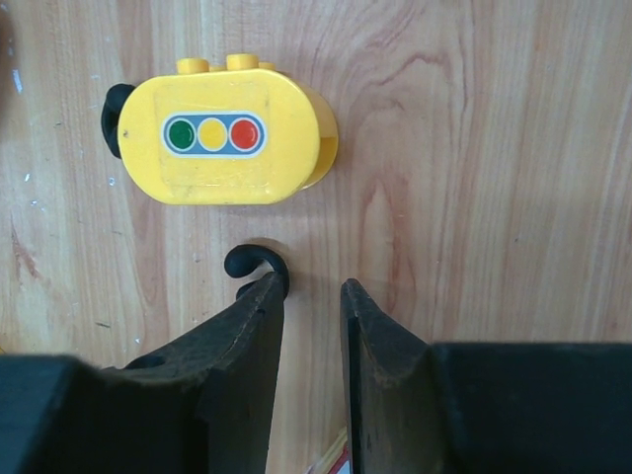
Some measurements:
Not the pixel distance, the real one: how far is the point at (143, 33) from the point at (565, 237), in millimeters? 163 millimeters or so.
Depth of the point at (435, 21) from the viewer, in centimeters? Maybe 13.2 centimeters.
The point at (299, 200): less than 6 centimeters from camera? no
